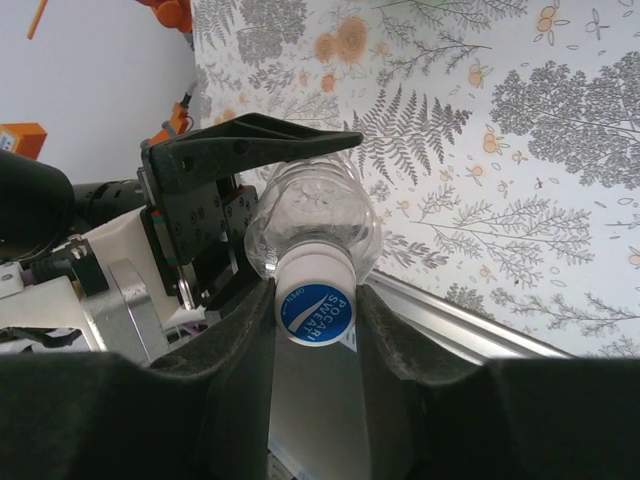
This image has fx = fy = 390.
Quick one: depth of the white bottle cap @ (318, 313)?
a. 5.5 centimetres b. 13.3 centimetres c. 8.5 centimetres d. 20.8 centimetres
b
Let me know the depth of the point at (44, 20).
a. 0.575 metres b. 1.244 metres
a
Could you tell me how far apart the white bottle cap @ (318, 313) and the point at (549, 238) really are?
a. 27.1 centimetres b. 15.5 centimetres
a
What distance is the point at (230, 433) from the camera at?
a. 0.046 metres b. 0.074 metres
b
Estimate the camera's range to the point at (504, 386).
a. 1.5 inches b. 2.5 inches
a
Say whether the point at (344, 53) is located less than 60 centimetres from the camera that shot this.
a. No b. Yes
b
